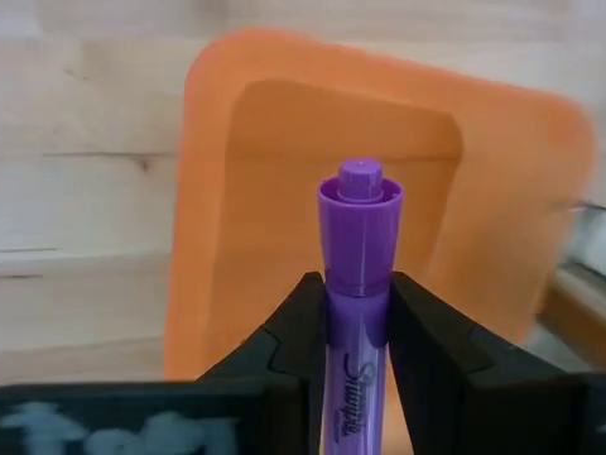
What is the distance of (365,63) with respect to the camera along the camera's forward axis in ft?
0.56

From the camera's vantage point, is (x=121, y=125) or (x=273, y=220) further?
(x=273, y=220)

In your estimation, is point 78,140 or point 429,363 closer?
point 429,363

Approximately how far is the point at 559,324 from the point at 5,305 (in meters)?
0.26

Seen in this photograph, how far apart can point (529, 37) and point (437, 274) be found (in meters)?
0.12

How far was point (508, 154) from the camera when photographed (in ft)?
0.63

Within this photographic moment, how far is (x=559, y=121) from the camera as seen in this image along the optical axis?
0.19 m

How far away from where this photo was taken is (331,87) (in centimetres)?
17.4

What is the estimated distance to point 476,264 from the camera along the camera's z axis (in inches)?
8.30

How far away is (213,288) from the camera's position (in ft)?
0.66

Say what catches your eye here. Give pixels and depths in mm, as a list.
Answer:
- orange bin (288, 151): 182 mm

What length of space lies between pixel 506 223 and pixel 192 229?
15.5 centimetres

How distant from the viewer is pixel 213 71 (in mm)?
168

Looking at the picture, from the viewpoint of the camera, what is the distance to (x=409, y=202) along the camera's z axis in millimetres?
196

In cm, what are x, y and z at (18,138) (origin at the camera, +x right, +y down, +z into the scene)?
(-11.4, -3.6, 16.9)

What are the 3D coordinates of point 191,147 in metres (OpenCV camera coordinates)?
(-0.047, -0.034, 0.177)

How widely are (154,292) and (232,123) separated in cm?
8.7

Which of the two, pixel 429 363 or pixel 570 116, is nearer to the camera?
pixel 429 363
